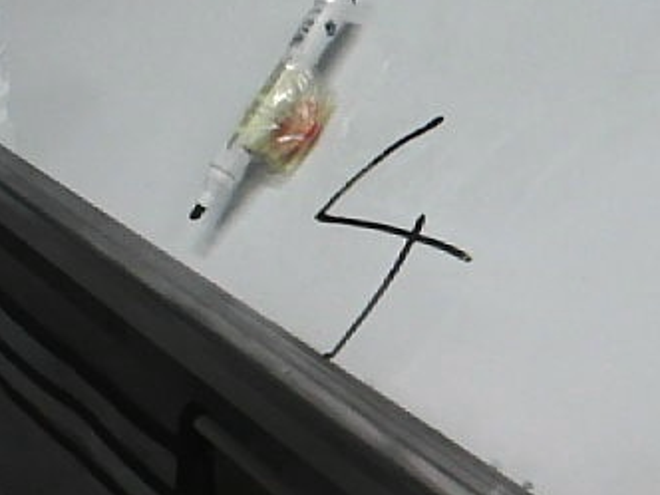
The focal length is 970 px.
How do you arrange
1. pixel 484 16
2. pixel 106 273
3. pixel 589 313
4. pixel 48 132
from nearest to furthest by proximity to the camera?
pixel 589 313 → pixel 484 16 → pixel 106 273 → pixel 48 132

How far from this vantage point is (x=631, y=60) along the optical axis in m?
0.373

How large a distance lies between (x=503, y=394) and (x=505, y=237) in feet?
0.208

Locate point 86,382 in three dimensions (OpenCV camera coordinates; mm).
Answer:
(-167, 93, 662)

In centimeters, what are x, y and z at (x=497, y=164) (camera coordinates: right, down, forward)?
(6.5, -3.2, 38.4)

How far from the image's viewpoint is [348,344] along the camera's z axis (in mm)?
378

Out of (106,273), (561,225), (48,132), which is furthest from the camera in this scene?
(48,132)

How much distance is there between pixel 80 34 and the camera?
60.1cm

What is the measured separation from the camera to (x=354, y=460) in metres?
0.366

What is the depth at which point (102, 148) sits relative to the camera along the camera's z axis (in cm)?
53.5

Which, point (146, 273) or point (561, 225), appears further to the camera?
point (146, 273)

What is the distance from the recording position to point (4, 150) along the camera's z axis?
584 mm

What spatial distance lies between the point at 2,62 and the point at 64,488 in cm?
32.8

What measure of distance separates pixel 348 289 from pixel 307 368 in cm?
3.7

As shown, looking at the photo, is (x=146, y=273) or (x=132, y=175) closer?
(x=146, y=273)

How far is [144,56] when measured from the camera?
0.553 meters

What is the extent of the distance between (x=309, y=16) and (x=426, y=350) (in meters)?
0.176

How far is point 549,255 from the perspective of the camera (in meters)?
0.351

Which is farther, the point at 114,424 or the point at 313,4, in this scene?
the point at 114,424

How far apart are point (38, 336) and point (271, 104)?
352mm

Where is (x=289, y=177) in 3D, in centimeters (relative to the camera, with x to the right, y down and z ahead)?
(-1.9, -3.1, 44.4)

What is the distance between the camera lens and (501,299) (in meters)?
0.352

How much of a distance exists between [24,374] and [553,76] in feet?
1.696
